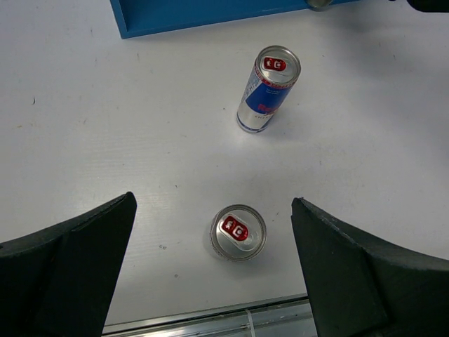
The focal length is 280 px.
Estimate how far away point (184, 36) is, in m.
0.458
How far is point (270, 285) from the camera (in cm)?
36.5
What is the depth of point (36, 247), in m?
0.077
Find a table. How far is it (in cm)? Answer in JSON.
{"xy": [84, 126], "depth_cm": 39.4}
